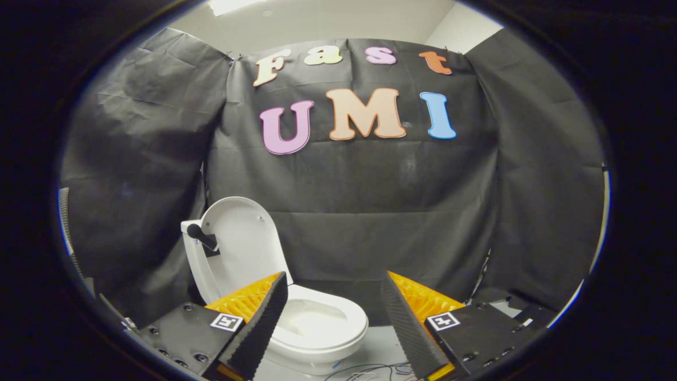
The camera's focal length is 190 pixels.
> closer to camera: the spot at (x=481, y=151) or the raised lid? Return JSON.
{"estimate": "raised lid"}
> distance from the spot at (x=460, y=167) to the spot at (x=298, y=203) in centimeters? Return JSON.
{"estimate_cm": 75.8}
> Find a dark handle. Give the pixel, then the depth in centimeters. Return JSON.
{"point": [200, 235], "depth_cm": 38.0}
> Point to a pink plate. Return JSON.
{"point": null}
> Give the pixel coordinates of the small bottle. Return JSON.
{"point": null}
